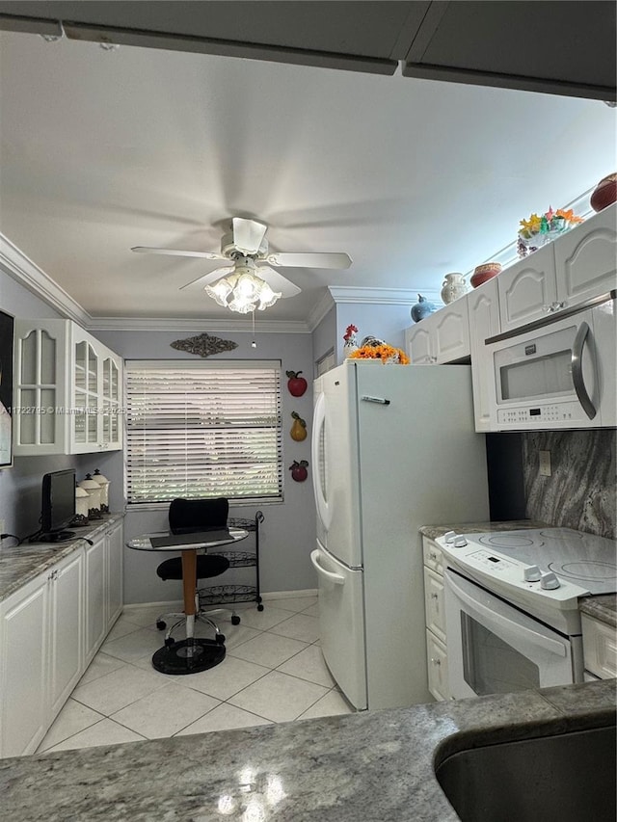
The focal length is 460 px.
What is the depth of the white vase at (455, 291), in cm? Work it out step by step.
Edge pixels: (450, 273), (450, 303)
True size ≈ 18.7 cm
Apparent size = 303 - 273 = 30 px
Depth = focal length × true size / apparent size = 460 × 18.7 / 30 = 286.7 cm
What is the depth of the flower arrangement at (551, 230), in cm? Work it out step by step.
Edge pixels: (518, 256), (581, 217)
True size ≈ 32.0 cm
Apparent size = √((581 - 518)² + (256 - 217)²) = 74 px
Depth = focal length × true size / apparent size = 460 × 32.0 / 74 = 198.9 cm
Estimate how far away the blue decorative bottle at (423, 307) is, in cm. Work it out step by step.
Edge pixels: (428, 300), (413, 321)
True size ≈ 18.2 cm
Apparent size = √((428 - 413)² + (321 - 300)²) = 26 px
Depth = focal length × true size / apparent size = 460 × 18.2 / 26 = 322.0 cm
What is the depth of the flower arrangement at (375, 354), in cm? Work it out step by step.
Edge pixels: (350, 355), (409, 361)
True size ≈ 34.5 cm
Apparent size = √((409 - 350)² + (361 - 355)²) = 59 px
Depth = focal length × true size / apparent size = 460 × 34.5 / 59 = 269.0 cm
